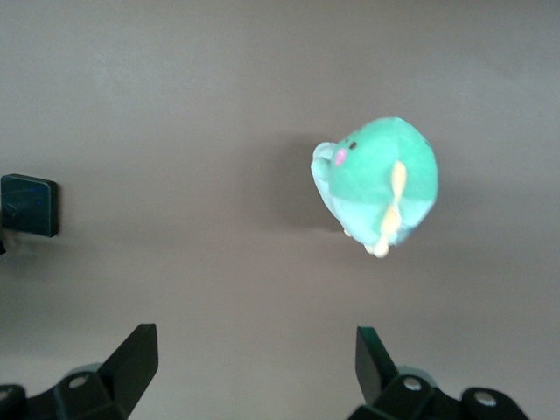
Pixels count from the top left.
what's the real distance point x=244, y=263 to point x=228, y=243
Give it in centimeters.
4.0 centimetres.
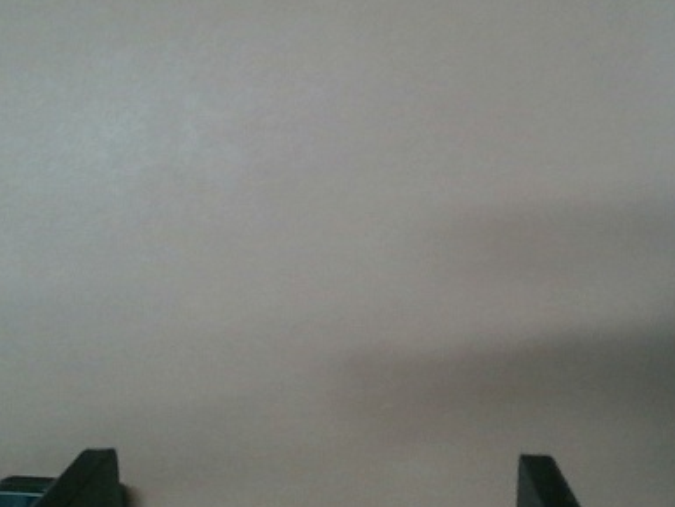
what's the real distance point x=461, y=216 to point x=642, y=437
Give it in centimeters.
13.3 centimetres.
